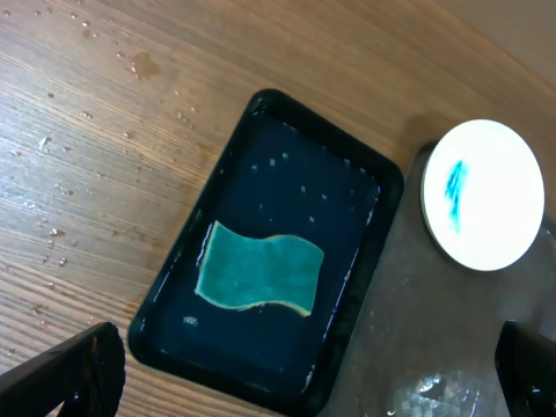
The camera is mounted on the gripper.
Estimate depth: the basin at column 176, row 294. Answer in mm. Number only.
350

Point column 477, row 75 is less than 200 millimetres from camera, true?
no

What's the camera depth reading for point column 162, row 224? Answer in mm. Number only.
359

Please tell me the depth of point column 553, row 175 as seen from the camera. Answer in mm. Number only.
521

